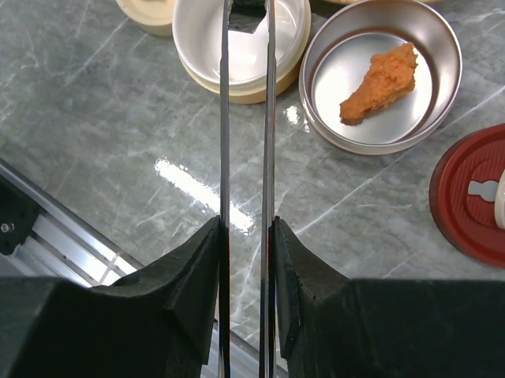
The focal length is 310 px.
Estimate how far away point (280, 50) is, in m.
0.274
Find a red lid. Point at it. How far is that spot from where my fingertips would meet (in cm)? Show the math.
Where the fingertips would meet: pixel (247, 225), depth ≈ 14.9 cm
Red lid: pixel (473, 197), depth ≈ 24.3 cm
Ahead = object depth − fingertip depth = 24.3 − 14.9 = 9.4 cm
Right of the fingertips ≈ 17.6 cm
Down from the fingertips ≈ -1.1 cm
Total distance = √(ahead² + right² + down²) = √(9.4² + 17.6² + (-1.1)²) = 20.0 cm
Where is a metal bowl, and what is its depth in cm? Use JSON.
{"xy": [426, 110], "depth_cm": 25.3}
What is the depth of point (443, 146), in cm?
26.3
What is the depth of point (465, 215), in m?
0.249
